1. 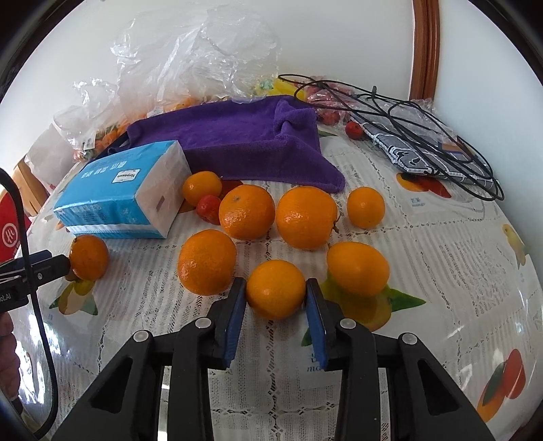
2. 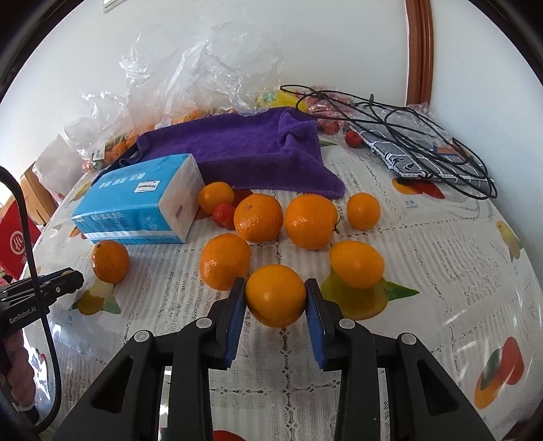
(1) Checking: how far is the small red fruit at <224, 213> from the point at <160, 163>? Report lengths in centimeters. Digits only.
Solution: 9.0
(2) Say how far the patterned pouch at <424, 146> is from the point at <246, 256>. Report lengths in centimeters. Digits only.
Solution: 35.1
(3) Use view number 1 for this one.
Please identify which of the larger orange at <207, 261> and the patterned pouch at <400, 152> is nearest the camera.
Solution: larger orange
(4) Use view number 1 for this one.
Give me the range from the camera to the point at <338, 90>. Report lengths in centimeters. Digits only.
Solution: 30.9
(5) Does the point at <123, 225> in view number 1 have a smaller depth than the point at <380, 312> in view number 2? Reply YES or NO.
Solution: NO.
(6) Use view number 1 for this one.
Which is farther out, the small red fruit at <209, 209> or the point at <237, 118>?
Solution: point at <237, 118>
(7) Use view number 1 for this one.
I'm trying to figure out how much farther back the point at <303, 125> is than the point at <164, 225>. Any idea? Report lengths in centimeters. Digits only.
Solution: 6.2
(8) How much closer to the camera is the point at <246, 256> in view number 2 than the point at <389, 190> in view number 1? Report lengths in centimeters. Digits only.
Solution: 4.5
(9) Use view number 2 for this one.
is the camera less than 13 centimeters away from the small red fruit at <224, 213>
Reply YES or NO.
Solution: NO.
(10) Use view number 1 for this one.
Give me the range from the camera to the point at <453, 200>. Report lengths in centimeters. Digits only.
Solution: 17.6
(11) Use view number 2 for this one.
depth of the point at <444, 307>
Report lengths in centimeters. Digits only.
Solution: 11.5
